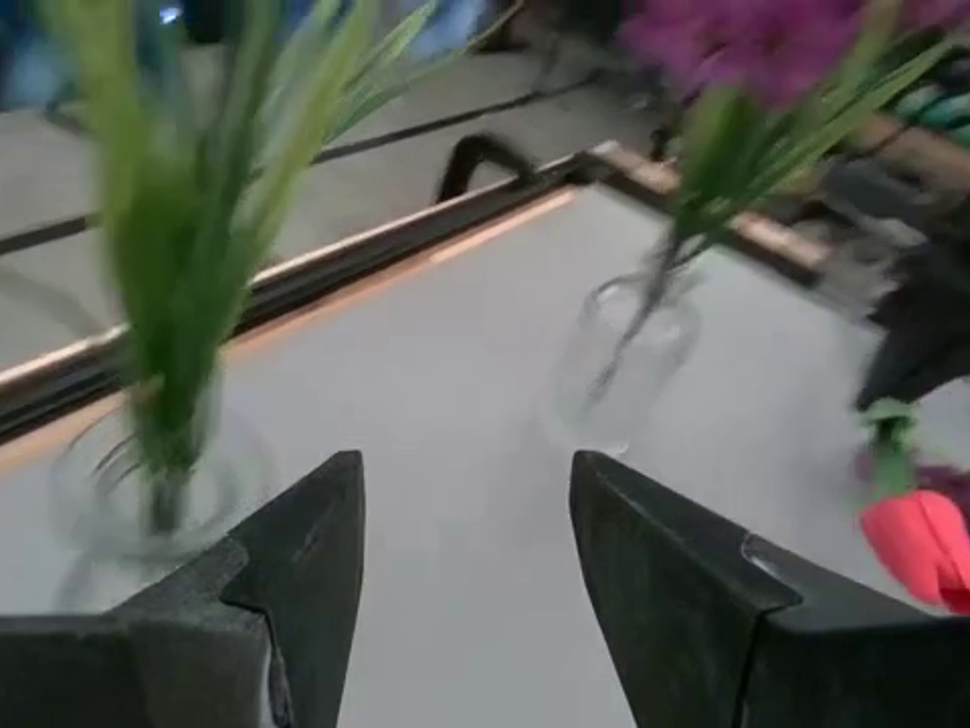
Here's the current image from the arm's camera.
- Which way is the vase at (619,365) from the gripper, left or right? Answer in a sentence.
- Relative to the gripper, the vase at (619,365) is on the right.
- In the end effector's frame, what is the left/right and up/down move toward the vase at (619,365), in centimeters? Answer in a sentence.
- To center the vase at (619,365) on the tool axis, the gripper moves 10.7 cm to the right and 6.7 cm down.
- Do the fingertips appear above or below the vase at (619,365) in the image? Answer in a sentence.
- In the image, the fingertips are below the vase at (619,365).
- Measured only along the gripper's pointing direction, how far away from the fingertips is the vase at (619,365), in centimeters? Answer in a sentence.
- Depth-wise, along the approach, the vase at (619,365) lies in front of the fingers by 25.1 cm.
